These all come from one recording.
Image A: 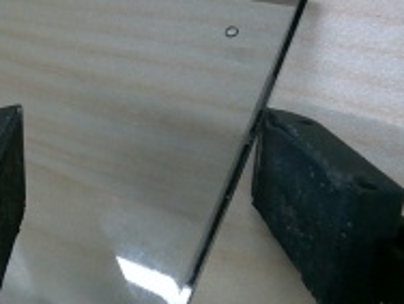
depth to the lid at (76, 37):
13.6 cm
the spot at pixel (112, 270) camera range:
12.2 cm
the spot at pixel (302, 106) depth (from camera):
11.7 cm
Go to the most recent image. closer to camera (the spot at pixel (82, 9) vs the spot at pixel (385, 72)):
the spot at pixel (385, 72)
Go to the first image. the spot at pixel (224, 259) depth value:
11.5 cm
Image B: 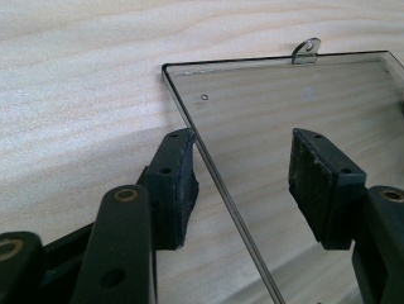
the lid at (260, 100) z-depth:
14.1 cm
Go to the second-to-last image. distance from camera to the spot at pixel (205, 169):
12.0 cm
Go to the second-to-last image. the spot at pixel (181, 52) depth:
12.6 cm
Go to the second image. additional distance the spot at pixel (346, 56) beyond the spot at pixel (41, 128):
8.7 cm
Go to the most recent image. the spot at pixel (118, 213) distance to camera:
6.5 cm
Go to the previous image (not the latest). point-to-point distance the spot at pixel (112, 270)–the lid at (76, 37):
6.8 cm
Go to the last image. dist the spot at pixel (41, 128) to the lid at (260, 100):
9.8 cm
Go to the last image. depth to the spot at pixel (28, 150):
9.5 cm
